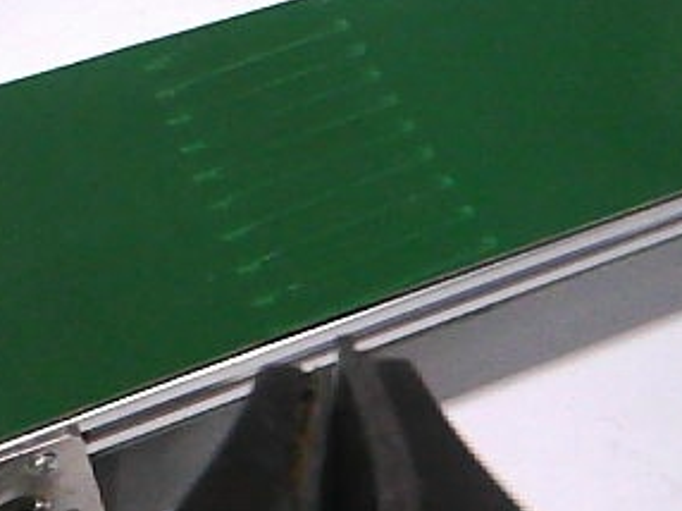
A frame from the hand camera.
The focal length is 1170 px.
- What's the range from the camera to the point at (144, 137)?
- 41.1 centimetres.
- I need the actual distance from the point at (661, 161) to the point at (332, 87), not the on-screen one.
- 11.9 centimetres.
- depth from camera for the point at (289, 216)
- 38.6 centimetres.
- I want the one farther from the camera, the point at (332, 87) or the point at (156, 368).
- The point at (332, 87).
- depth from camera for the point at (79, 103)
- 42.2 centimetres.
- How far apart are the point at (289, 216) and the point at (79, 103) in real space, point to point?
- 9.6 centimetres.
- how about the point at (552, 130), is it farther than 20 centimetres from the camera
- Yep.
